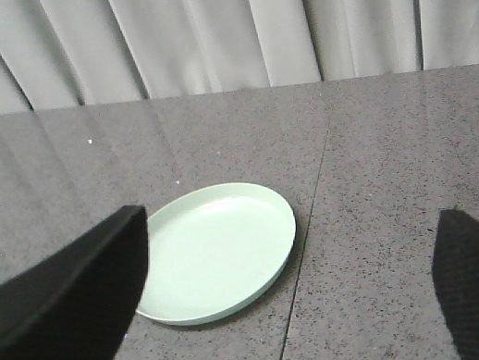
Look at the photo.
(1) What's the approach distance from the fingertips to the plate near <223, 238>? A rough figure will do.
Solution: 12 inches
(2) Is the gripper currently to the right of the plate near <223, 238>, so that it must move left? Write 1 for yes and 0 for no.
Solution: 1
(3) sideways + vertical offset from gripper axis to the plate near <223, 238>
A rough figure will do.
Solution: left: 3 inches, down: 9 inches
